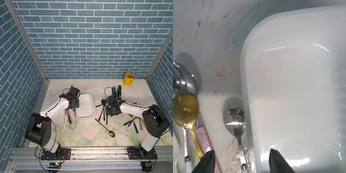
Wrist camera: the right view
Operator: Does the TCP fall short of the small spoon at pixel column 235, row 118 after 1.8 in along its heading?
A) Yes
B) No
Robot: A
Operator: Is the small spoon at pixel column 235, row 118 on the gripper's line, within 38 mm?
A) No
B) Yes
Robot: B
